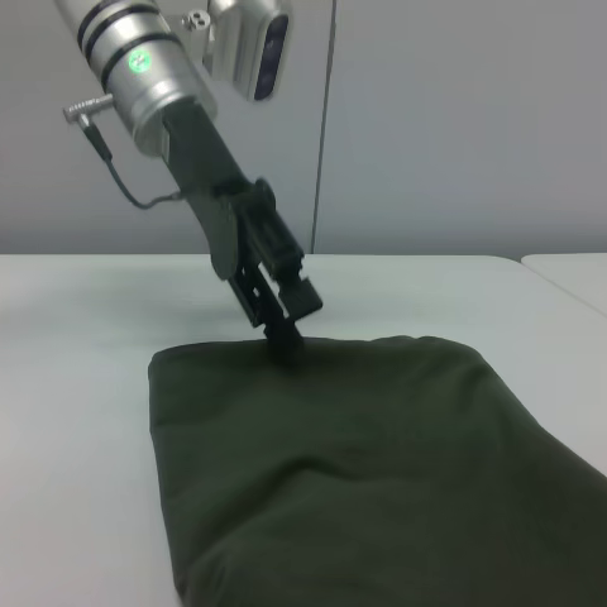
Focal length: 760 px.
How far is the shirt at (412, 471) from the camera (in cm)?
41.1
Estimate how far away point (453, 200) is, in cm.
86.0
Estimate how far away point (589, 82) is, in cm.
82.8
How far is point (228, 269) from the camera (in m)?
0.525
